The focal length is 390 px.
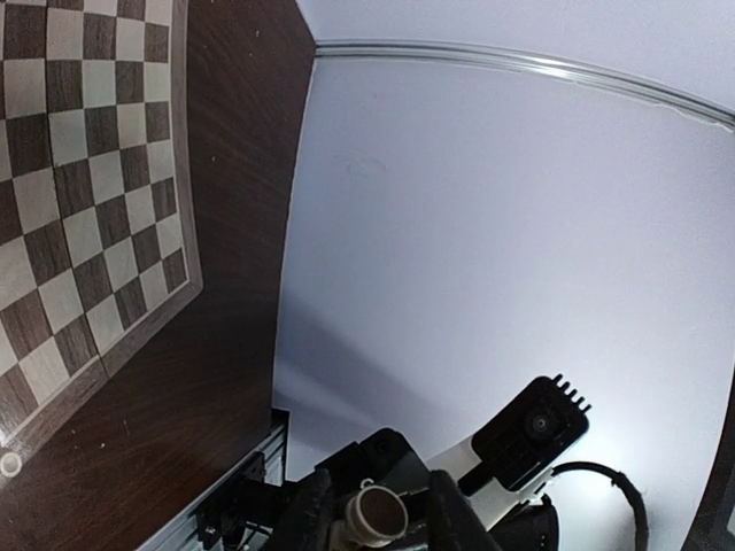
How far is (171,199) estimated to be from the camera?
278 mm

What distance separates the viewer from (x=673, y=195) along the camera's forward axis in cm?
60.6

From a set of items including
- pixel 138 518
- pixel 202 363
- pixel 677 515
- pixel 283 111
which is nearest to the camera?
pixel 138 518

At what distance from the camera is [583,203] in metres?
0.630

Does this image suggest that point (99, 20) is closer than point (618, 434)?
Yes

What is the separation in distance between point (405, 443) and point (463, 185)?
22.12 inches

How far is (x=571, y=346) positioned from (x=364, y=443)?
575mm

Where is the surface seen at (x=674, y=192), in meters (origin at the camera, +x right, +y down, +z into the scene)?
(0.596, -0.191, 0.606)

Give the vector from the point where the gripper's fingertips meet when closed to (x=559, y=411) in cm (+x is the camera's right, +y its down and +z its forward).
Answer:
(7.9, 0.2, 5.9)

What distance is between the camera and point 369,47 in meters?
0.656

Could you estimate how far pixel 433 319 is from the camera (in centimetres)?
65.8

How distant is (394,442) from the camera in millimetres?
175

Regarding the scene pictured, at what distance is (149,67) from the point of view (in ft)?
0.706

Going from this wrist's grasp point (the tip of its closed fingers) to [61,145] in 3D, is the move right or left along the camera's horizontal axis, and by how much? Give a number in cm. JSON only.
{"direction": "left", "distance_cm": 18.0}

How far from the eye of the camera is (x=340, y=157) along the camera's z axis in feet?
2.238

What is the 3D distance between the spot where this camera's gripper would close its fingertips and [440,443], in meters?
0.615

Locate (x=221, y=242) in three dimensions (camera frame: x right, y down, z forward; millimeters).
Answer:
(-178, -51, 414)

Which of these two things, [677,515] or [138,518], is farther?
[677,515]

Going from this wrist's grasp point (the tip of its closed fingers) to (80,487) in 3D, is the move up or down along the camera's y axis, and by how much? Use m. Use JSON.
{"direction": "down", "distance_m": 0.097}

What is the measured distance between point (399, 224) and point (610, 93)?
0.524 meters

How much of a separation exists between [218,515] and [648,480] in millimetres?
794

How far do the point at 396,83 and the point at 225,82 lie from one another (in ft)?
1.337

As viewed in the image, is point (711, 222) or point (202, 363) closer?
point (202, 363)

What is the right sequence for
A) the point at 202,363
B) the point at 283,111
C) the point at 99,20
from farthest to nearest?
the point at 283,111
the point at 202,363
the point at 99,20

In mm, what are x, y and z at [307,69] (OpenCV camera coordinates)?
(-125, -383, 600)

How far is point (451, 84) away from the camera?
0.662m

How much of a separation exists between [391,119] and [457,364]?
1.505 ft
